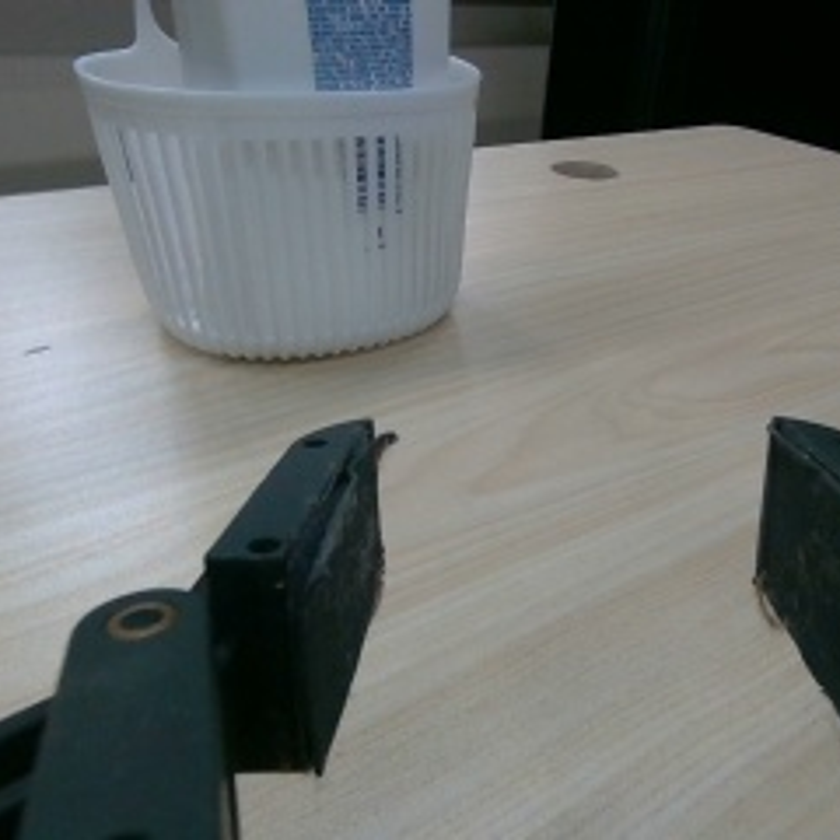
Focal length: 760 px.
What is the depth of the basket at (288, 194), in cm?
28.3
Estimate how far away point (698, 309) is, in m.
0.388
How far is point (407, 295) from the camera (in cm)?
31.2
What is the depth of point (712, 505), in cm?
23.9
